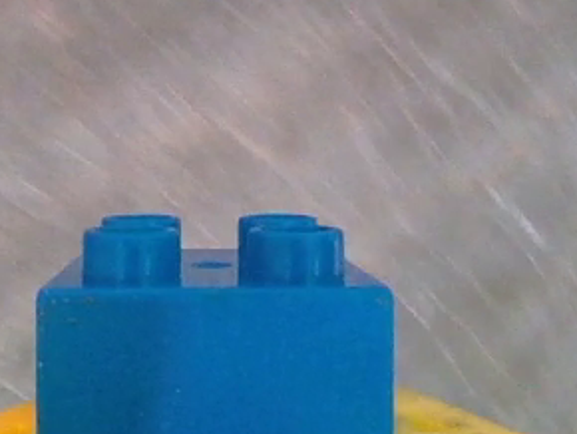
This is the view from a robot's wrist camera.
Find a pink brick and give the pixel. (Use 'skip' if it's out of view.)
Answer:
skip
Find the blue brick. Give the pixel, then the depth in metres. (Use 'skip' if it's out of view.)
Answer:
column 213, row 433, 0.068 meters
